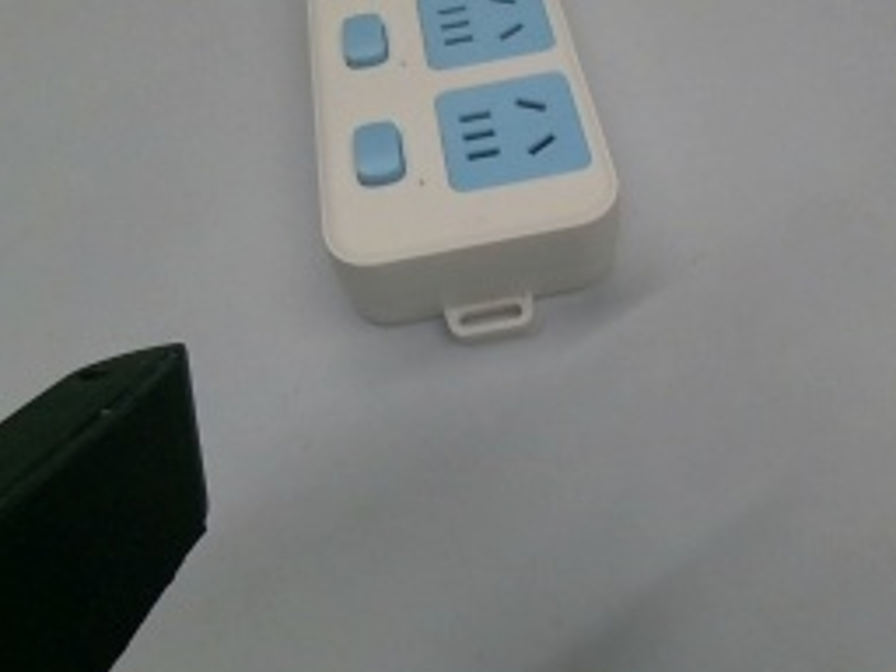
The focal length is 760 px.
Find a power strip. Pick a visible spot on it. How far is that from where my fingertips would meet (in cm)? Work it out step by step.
Where the fingertips would meet: at (579, 411), depth ≈ 11.4 cm
Power strip: at (467, 159), depth ≈ 18.3 cm
Ahead = object depth − fingertip depth = 18.3 − 11.4 = 6.9 cm
Right of the fingertips ≈ -2.1 cm
Down from the fingertips ≈ -5.6 cm
Distance = √(ahead² + right² + down²) = √(6.9² + (-2.1)² + (-5.6)²) = 9.1 cm
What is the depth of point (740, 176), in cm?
21.1
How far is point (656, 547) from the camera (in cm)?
16.5
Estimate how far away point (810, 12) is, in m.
0.239
